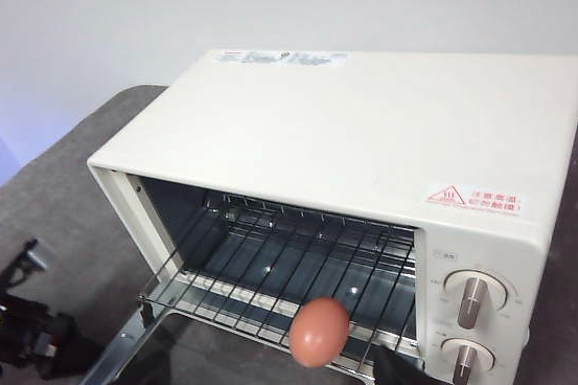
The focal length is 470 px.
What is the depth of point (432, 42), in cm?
65.4
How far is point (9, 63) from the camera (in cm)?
104.9
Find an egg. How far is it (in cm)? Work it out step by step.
Pixel: (321, 332)
Edges: (302, 365), (335, 300)
Apparent span = √((335 − 302)² + (365 − 300)²) = 73 px
Physical span ≈ 6.1 cm
Depth = focal length × physical span ÷ apparent span = 470 × 6.1 ÷ 73 = 39.3 cm
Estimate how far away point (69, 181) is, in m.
0.802
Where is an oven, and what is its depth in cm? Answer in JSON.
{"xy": [367, 115], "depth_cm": 36.9}
